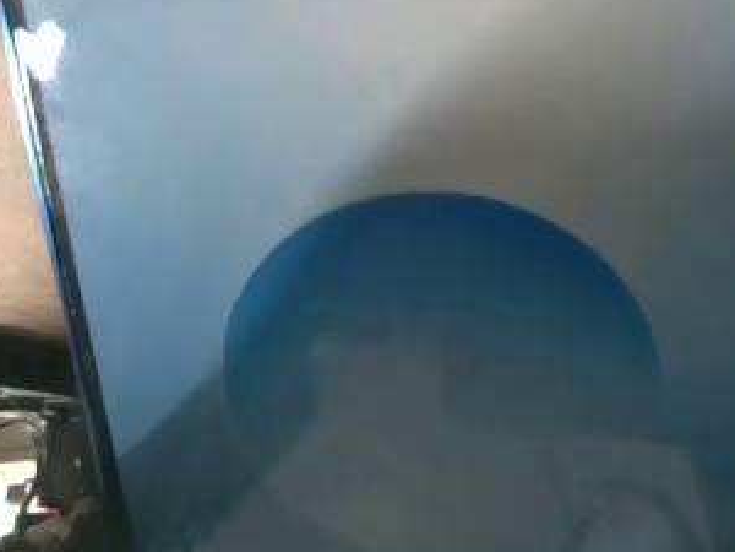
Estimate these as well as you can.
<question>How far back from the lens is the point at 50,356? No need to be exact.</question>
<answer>around 48 cm</answer>
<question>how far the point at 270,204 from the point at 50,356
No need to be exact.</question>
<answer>around 45 cm</answer>
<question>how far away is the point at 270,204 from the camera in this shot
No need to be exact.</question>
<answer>around 7 cm</answer>
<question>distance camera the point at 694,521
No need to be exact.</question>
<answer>around 8 cm</answer>
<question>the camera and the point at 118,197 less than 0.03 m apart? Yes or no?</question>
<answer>no</answer>
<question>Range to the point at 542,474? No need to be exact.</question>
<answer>around 8 cm</answer>
